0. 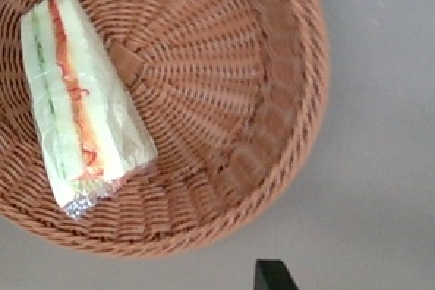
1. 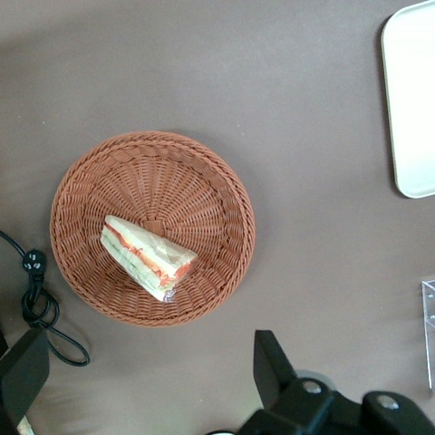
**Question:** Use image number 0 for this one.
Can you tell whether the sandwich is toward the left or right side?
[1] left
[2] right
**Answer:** 1

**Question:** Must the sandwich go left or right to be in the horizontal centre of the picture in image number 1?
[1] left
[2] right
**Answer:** 2

